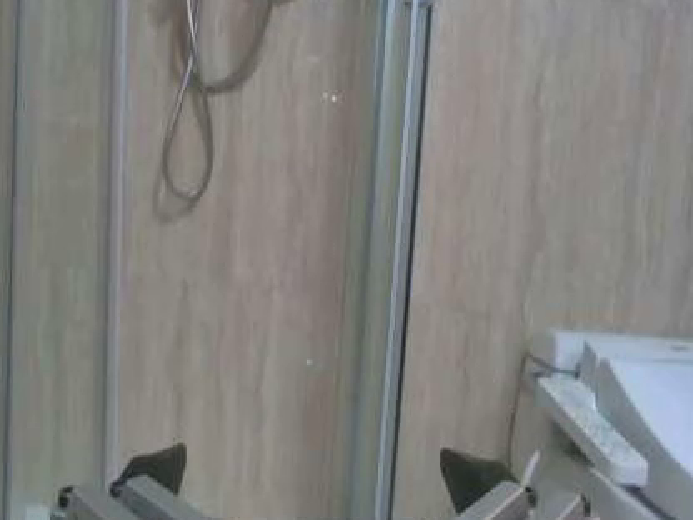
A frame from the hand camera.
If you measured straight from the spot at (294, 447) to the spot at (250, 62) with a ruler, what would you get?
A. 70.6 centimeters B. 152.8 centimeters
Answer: A.
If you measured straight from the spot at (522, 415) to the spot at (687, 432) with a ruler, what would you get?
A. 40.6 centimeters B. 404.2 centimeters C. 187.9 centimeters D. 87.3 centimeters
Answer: A.
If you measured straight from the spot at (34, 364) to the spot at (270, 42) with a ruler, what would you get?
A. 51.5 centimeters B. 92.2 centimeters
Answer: B.
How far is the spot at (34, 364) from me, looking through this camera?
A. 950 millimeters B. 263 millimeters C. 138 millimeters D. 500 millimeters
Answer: D.
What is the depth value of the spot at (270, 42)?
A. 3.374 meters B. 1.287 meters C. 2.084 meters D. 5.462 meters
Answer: B.
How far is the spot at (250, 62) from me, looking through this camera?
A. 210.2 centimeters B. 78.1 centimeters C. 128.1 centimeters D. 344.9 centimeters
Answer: C.
